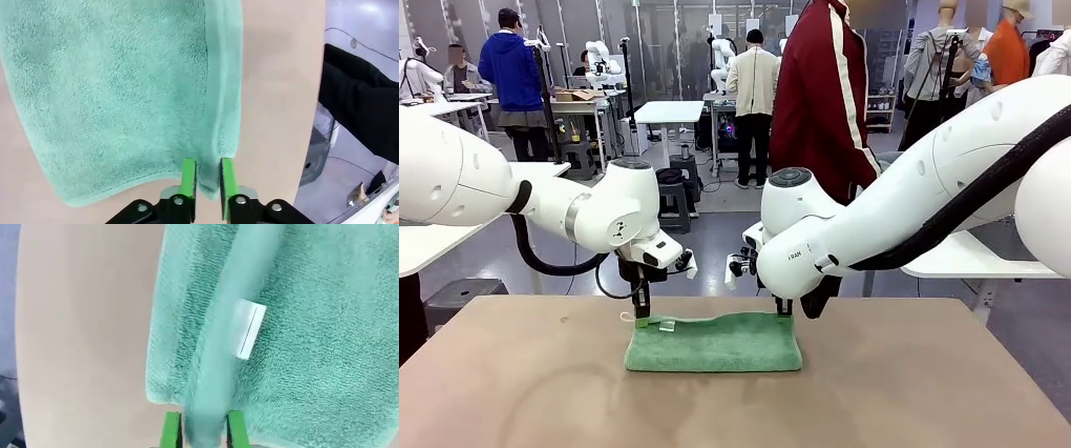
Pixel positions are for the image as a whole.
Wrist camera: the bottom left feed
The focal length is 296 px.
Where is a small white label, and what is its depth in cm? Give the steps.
Pixel: (248, 329)
Opposite edges: (234, 355), (252, 302)
Span in the image = sqrt((252 - 234)**2 + (355 - 302)**2) = 56 px
Actual span ~ 3.0 cm
Distance = focal length * actual span / span in the image = 296 * 3.0 / 56 = 15.9 cm
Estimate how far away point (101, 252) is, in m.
0.156
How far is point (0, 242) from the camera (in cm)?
104.2
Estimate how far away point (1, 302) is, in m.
1.170
